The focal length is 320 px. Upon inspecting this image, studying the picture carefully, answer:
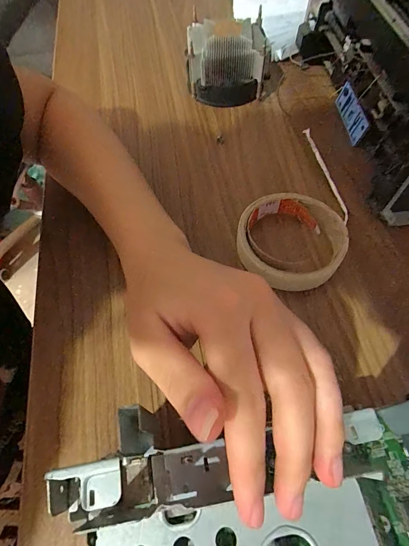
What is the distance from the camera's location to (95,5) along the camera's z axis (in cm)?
53.7

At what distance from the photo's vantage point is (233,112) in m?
0.369

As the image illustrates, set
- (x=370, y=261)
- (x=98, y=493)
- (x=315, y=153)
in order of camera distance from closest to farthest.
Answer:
(x=98, y=493), (x=370, y=261), (x=315, y=153)

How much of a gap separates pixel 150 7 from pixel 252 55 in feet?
1.037

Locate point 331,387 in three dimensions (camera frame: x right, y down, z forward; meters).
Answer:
(0.051, 0.046, 0.128)

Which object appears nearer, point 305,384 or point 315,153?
point 305,384

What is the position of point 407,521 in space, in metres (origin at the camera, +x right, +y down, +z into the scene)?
(0.113, 0.139, 0.177)

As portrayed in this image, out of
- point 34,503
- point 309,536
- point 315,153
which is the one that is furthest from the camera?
point 315,153

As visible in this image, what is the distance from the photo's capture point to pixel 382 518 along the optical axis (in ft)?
0.583

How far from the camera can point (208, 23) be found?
35.8cm

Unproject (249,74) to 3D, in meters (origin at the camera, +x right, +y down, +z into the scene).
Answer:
(0.050, -0.222, 0.356)

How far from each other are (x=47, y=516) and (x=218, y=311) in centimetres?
17.2

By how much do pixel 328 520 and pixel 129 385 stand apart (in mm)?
139

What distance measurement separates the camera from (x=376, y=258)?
0.273m

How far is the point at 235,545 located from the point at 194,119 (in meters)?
0.379

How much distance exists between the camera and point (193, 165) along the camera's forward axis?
1.119 feet

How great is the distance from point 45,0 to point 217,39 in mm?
645

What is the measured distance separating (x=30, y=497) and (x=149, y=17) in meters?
0.631

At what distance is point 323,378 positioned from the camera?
0.128m

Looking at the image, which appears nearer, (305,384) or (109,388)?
(305,384)

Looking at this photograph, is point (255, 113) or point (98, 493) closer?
point (98, 493)

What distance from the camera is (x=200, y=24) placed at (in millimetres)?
371

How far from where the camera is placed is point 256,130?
1.185 ft
